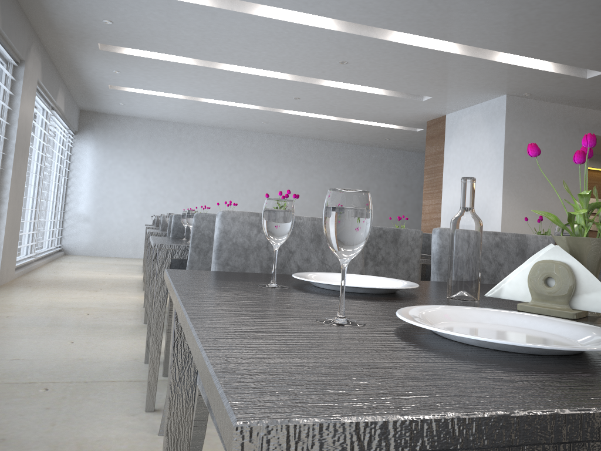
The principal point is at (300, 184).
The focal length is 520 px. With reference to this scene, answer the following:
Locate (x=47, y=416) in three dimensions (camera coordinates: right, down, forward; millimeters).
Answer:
(-903, 824, 1849)

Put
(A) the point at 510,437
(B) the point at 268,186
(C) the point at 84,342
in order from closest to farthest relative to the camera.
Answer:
(A) the point at 510,437, (C) the point at 84,342, (B) the point at 268,186

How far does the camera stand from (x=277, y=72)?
6218 mm

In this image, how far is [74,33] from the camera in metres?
5.17

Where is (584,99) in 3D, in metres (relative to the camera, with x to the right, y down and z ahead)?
(3.38, -1.01, 6.16)

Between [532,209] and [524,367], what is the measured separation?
6360 mm

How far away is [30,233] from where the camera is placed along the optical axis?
616cm

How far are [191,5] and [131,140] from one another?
5.43 m

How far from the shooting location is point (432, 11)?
13.4 ft

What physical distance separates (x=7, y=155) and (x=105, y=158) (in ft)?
14.3

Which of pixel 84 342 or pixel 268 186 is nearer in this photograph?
pixel 84 342

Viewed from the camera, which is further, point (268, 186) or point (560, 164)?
point (268, 186)

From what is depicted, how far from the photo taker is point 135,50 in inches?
226

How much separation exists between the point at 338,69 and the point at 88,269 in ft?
13.4

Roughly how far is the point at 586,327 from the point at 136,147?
935 cm

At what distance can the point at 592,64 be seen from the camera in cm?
498

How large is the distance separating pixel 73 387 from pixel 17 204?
3.59m

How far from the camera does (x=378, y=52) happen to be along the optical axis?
5.09 m

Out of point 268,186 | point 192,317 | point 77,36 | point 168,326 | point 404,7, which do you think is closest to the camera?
point 192,317

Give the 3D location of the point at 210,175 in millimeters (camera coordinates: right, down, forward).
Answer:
(-1672, -162, 9628)

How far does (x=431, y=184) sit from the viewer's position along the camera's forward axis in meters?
7.65

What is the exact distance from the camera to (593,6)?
3791 millimetres
